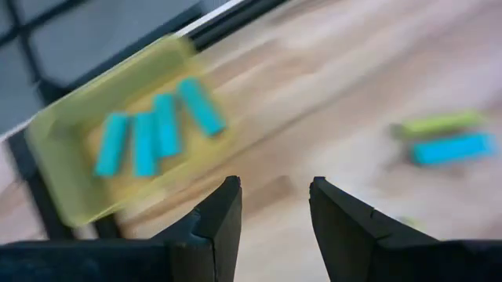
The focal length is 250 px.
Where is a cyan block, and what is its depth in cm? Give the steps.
Location: (107, 168)
Endpoints: (105, 177), (119, 112)
Size in the image = √((119 − 105)² + (177 − 112)²) = 66 px
Physical size ≈ 7.9 cm
Depth = focal length × physical size / size in the image = 250 × 7.9 / 66 = 29.9 cm
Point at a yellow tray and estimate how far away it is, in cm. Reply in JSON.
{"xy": [65, 128], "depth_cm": 29.2}
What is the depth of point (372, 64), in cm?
29.8
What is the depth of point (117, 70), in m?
0.260
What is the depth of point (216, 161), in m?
0.302
